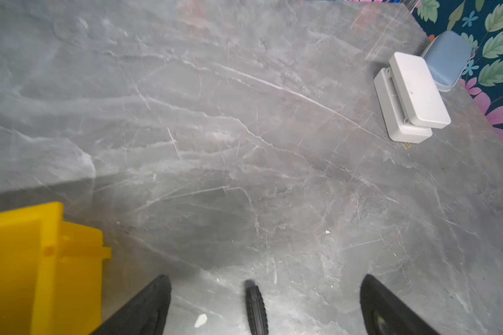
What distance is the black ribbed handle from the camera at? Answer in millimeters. In this image, the depth of the black ribbed handle is roughly 208 millimeters.
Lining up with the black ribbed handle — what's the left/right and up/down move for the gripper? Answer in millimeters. Lining up the fingers on the black ribbed handle means moving them 16 millimeters left and 117 millimeters down.
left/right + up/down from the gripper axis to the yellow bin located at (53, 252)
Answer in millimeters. In the end effector's frame, pointing the fingers straight at the yellow bin located at (53, 252) calls for a shift of 157 millimeters left and 23 millimeters down.
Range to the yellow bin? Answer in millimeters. From the viewpoint of this photo, the yellow bin is 141 millimeters away.
